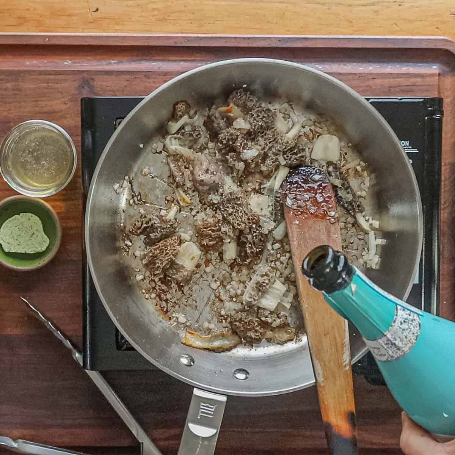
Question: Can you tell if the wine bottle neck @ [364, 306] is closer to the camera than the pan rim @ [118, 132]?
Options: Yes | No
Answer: Yes

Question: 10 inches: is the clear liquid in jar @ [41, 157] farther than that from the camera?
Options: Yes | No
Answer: Yes

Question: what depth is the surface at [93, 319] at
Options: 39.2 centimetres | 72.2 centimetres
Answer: 72.2 centimetres

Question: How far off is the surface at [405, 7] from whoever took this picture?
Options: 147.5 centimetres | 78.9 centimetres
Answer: 78.9 centimetres

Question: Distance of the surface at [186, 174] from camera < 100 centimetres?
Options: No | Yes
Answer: Yes

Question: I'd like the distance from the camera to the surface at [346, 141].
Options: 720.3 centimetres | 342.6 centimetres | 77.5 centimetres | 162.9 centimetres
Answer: 77.5 centimetres

